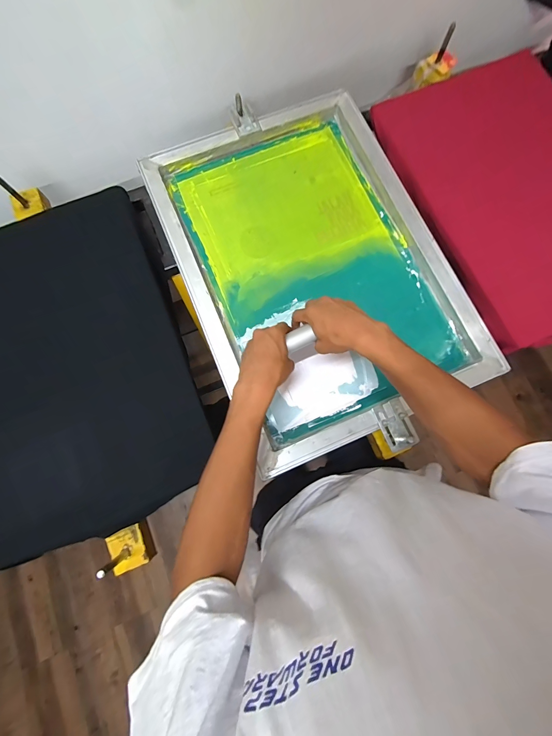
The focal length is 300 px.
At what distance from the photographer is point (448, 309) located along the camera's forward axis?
1.853ft

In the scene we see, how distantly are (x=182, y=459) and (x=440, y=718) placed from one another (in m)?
0.544

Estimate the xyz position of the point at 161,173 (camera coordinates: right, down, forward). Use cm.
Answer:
(-23.6, -39.9, 62.4)

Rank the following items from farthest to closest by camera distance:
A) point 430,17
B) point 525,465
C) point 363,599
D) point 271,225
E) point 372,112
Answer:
point 430,17, point 372,112, point 271,225, point 525,465, point 363,599

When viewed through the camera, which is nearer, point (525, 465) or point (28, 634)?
point (525, 465)

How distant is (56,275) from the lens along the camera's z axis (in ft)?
1.908

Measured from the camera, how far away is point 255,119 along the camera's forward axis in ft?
2.067

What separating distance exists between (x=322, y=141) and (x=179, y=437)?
696 mm

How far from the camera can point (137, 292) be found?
22.87 inches

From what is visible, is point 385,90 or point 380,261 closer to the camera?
point 380,261

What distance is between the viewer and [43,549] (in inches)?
19.10

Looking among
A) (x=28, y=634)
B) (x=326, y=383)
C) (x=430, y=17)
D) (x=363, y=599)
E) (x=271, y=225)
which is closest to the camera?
(x=363, y=599)

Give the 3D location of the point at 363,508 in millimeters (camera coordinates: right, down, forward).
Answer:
(100, 161, 346)

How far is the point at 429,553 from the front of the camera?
253 millimetres

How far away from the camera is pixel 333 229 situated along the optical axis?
61.1 centimetres

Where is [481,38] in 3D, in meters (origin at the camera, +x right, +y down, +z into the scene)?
(0.550, -0.882, 0.811)

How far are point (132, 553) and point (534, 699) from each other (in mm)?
541

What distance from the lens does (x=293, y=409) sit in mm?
536

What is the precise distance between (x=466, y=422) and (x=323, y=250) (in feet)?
1.340

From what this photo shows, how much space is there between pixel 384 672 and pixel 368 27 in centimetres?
126.1

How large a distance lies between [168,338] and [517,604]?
1.778 ft

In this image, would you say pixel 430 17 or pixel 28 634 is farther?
pixel 28 634

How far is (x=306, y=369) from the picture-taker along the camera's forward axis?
1.817ft
